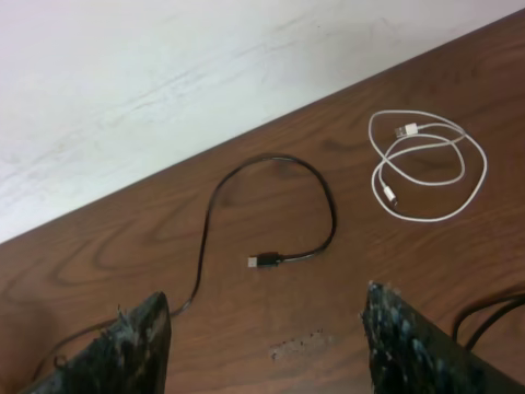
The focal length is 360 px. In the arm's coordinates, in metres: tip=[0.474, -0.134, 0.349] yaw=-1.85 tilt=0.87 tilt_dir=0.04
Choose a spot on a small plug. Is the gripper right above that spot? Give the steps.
Small plug: at (265, 261)
Spot straight below the gripper: (367, 337)
Gap right in the picture: about -0.122 m
Gap up in the picture: about 0.095 m
Picture right, in the arm's axes = (cos(yaw), sin(yaw)) = (cos(-1.85), sin(-1.85)) = (-0.276, -0.961)
Picture up, in the arm's axes = (-sin(yaw), cos(yaw)) = (0.961, -0.276)
Move = gap right * picture right + gap up * picture up = -0.122 * (-0.276, -0.961) + 0.095 * (0.961, -0.276) = (0.125, 0.091) m
Goal = tip + move = (0.474, -0.134) + (0.125, 0.091) = (0.599, -0.043) m
Length of the move = sqrt(0.125^2 + 0.091^2) = 0.155 m
Lined up (within 0.02 m)? 0.155 >= 0.02, so no
